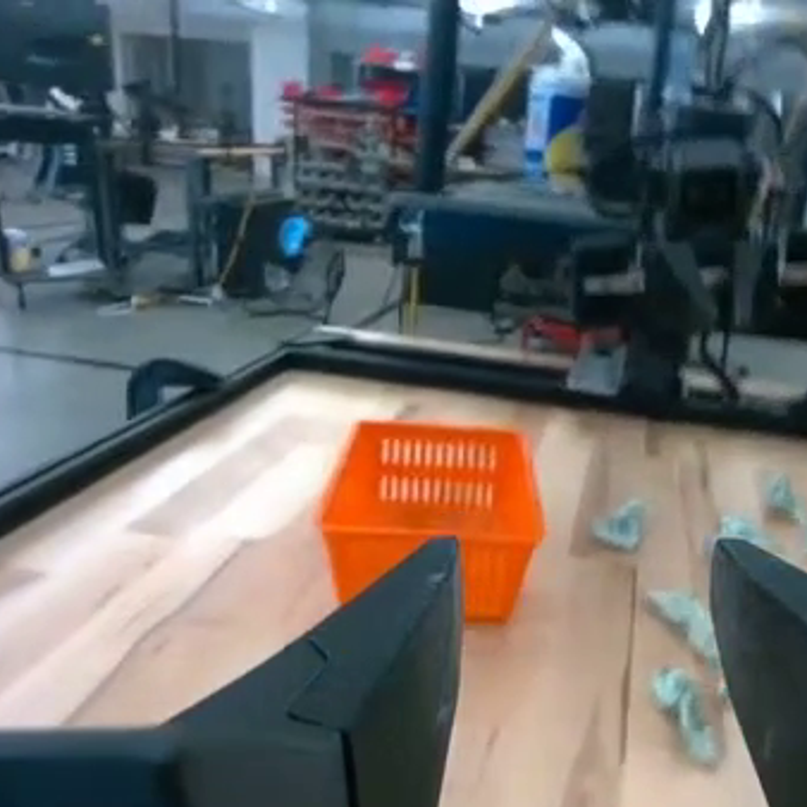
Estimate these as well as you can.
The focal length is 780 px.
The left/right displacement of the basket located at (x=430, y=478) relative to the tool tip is 0.06 metres left.
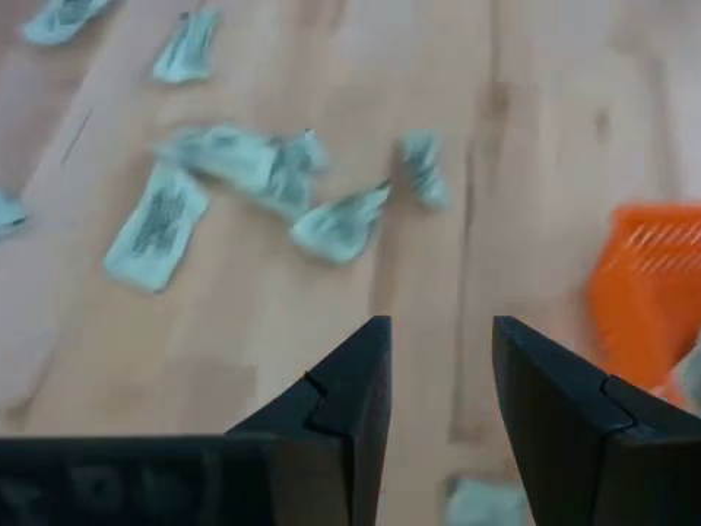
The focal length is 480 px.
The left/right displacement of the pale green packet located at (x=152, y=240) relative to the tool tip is 0.13 metres left.
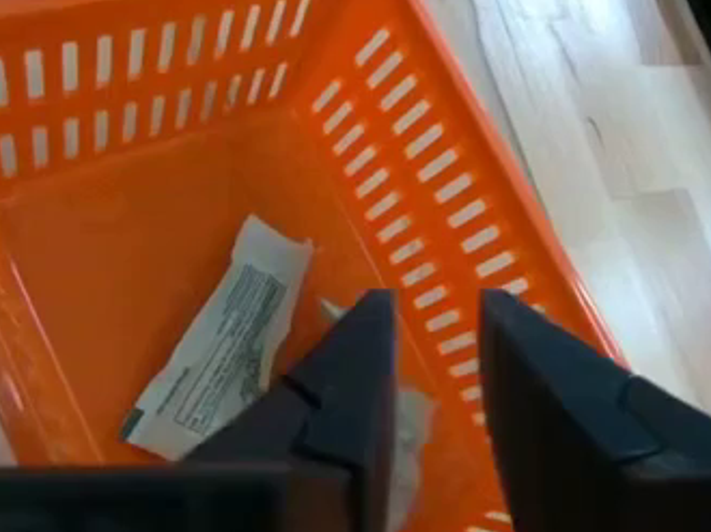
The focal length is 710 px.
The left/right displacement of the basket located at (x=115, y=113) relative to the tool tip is 0.07 metres left.
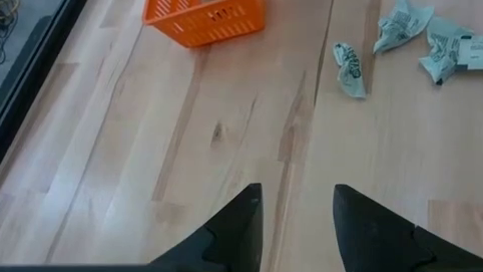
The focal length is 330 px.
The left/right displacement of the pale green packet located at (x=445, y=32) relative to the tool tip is 0.13 metres right.
